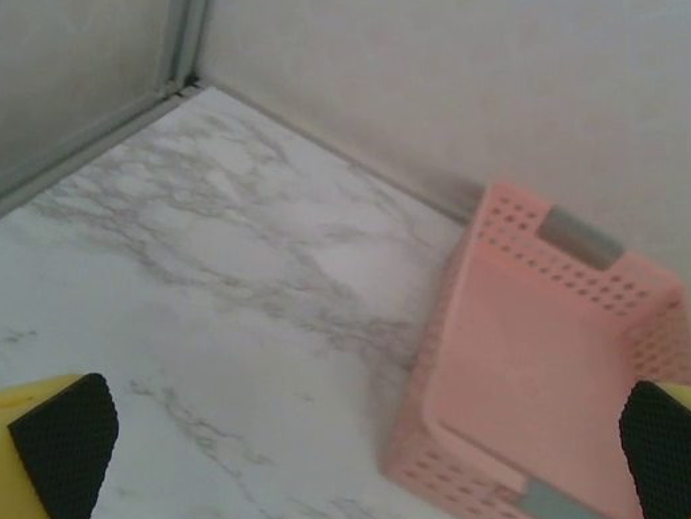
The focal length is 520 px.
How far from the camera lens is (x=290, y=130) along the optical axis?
22.01 inches

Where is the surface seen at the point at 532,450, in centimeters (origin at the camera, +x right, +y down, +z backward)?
(14.0, 14.2, -38.5)

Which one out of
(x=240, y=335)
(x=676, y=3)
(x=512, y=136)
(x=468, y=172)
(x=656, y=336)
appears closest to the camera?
(x=240, y=335)

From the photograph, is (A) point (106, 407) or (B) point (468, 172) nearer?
(A) point (106, 407)

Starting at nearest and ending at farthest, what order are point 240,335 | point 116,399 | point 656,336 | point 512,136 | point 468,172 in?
point 116,399 < point 240,335 < point 656,336 < point 512,136 < point 468,172

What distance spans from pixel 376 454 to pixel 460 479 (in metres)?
0.064

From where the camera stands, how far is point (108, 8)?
1.447ft

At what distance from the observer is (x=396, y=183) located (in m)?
0.570

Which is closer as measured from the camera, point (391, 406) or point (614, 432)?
point (391, 406)

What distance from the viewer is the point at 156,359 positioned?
0.331 meters

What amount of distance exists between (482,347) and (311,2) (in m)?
0.367

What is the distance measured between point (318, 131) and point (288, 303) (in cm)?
25.0

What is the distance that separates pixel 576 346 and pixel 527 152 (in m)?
0.196

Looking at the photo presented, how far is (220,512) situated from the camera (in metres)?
0.286

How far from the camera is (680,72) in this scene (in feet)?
1.397

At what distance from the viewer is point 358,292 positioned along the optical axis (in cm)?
43.3

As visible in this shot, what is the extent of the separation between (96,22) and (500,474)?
1.504ft

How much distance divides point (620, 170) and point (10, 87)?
0.530 metres

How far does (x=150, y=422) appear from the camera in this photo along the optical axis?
0.304m

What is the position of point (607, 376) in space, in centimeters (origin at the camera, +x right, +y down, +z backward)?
(24.2, 10.8, -47.3)

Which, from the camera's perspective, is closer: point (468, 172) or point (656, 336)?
point (656, 336)

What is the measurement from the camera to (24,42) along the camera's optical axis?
377 mm

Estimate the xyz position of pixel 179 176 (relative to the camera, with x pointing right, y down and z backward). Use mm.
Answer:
(-142, -71, -447)
